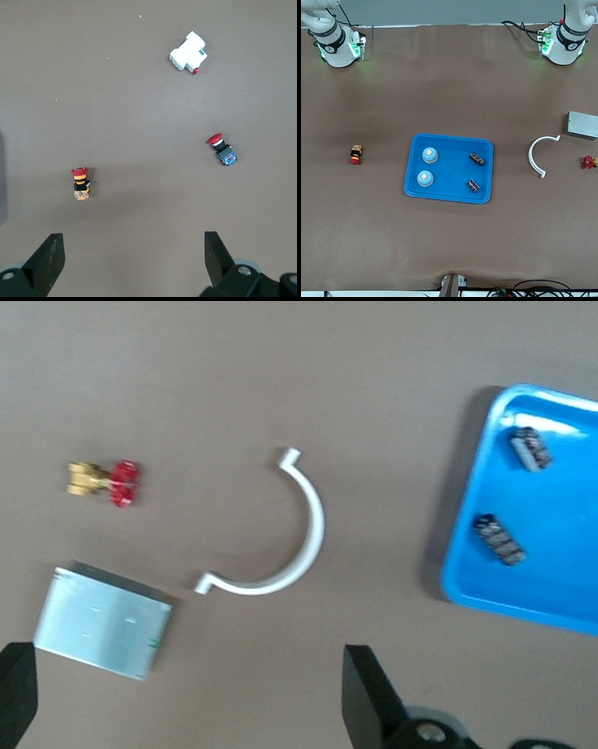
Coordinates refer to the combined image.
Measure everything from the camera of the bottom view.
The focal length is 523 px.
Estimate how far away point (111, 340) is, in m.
0.582
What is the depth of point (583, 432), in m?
0.613
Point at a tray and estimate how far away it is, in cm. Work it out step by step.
Position in the image: (579, 502)
Opposite edges: (540, 622), (591, 400)
Span in pixels = √((591 − 540)² + (622 − 400)²) = 228 px
Physical span ≈ 26.3 cm
Depth = focal length × physical span / span in pixels = 523 × 26.3 / 228 = 60.3 cm
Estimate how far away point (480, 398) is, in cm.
60.5
